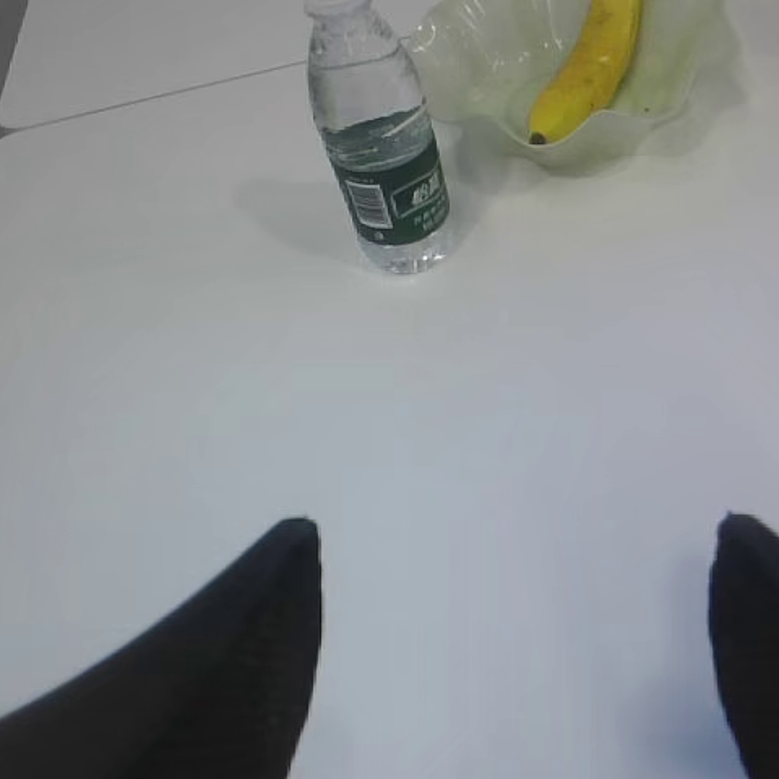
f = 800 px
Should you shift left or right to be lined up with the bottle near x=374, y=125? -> left
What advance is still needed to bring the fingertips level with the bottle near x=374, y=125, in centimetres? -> 31.5
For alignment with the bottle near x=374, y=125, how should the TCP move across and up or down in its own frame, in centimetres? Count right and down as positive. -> (-6.7, -4.0)
